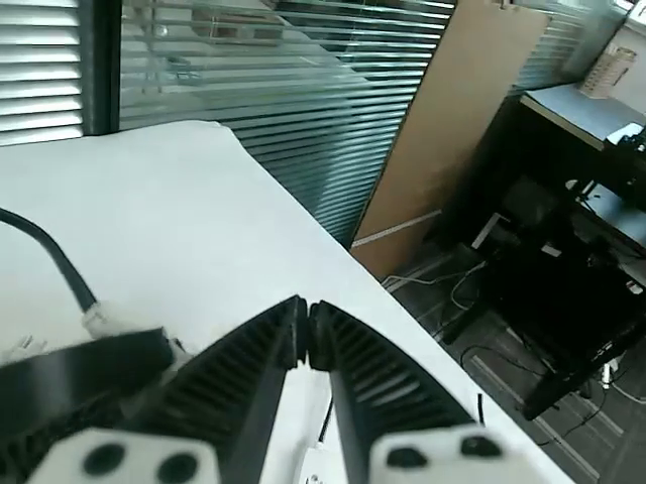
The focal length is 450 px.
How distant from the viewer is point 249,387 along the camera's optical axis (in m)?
0.10

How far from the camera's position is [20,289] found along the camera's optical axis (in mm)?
443

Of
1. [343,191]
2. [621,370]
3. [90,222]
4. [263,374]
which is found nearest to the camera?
[263,374]

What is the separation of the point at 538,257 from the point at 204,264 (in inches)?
54.46

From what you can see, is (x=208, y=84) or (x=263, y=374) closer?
(x=263, y=374)

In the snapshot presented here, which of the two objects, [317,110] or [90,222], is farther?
[317,110]

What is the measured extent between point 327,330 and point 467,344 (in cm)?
163.5

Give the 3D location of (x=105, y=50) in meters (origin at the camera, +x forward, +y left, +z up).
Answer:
(0.621, 0.308, 0.261)

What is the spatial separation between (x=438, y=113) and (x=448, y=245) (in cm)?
89.9

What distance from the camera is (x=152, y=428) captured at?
0.277 ft

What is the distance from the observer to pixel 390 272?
1.79 m

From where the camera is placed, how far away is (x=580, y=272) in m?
1.52

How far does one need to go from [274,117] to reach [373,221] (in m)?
0.58

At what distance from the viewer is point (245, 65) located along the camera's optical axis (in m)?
0.83

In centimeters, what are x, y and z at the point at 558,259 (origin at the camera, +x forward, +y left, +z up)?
(155.8, -77.2, -5.9)

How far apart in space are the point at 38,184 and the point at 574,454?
5.268ft

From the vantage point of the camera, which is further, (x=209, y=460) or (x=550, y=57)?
(x=550, y=57)

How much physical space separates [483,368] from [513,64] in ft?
3.25

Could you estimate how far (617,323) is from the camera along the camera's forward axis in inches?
58.08

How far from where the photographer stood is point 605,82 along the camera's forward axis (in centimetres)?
200.4

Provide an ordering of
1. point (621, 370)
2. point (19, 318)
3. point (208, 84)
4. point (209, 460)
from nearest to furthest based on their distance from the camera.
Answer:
point (209, 460) < point (19, 318) < point (208, 84) < point (621, 370)

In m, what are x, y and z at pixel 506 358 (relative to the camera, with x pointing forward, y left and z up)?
(1.647, -0.627, -0.419)

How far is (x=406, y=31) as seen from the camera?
3.415 feet
